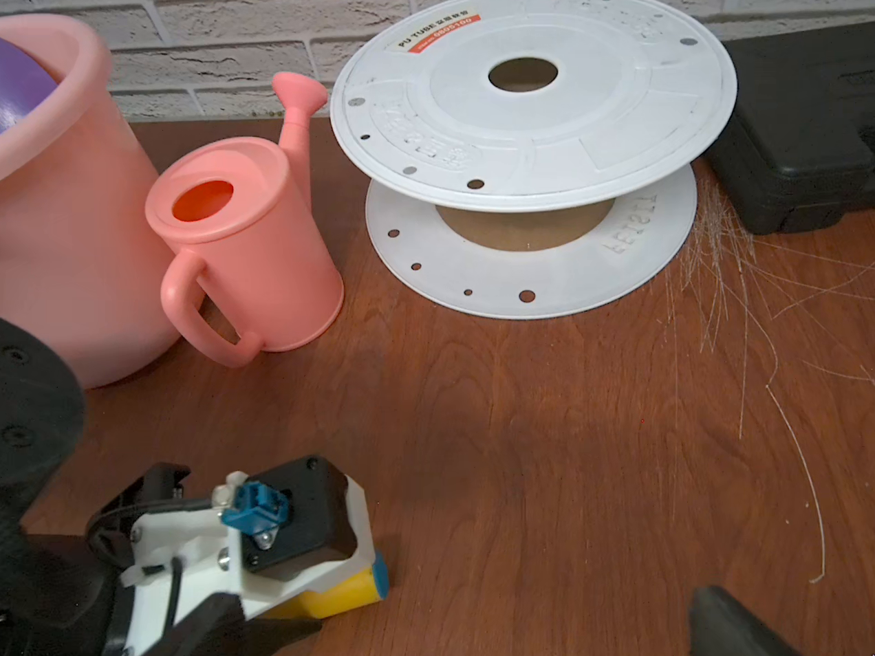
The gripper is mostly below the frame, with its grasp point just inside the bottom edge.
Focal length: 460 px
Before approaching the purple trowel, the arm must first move 0.306 m to the left and 0.103 m up.
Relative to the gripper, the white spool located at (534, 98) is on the right.
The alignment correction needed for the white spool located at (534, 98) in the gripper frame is 0.044 m to the right and 0.094 m up.
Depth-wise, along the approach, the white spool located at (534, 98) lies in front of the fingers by 0.328 m.
